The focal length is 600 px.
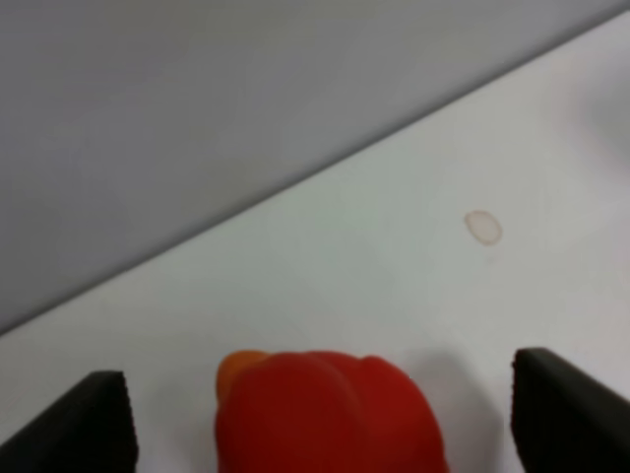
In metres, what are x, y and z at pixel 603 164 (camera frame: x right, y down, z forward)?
(0.079, -0.019, 0.165)

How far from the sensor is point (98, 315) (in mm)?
151

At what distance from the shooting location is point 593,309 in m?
0.15

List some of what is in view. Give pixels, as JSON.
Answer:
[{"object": "red duck", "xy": [331, 414]}]

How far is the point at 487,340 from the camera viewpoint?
0.14 m

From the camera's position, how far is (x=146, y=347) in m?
0.15

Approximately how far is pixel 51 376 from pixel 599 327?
0.13 metres

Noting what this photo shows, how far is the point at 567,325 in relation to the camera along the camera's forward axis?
5.67 inches

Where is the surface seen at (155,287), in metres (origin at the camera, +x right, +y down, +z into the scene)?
(-0.041, 0.014, 0.154)

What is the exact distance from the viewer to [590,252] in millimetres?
153

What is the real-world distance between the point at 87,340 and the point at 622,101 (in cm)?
16.0

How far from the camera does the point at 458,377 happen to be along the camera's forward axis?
0.458ft

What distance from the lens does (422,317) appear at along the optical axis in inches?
5.76

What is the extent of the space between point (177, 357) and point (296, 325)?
30 mm
